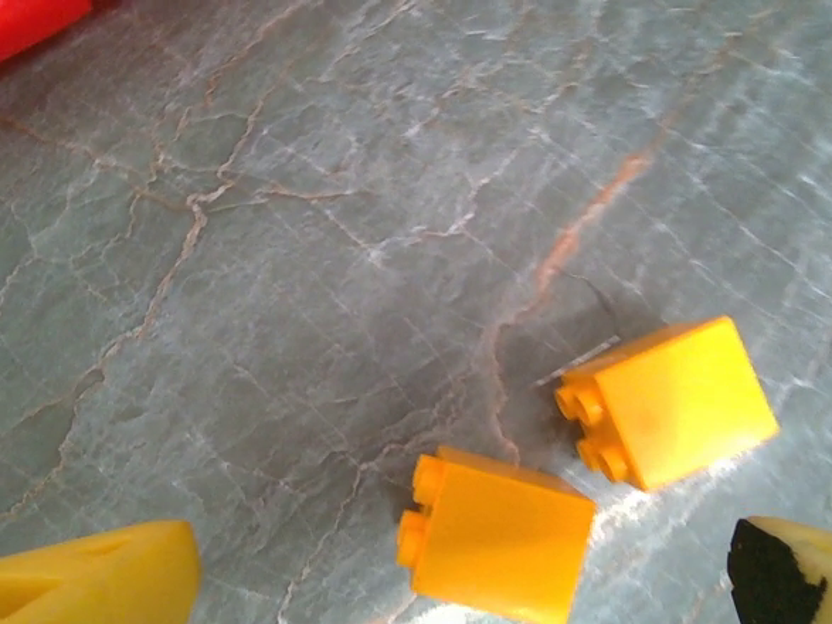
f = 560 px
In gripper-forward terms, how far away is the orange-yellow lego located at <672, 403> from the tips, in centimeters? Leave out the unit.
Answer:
4.9
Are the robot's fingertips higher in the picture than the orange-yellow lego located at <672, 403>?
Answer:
no
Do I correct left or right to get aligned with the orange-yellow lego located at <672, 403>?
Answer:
right
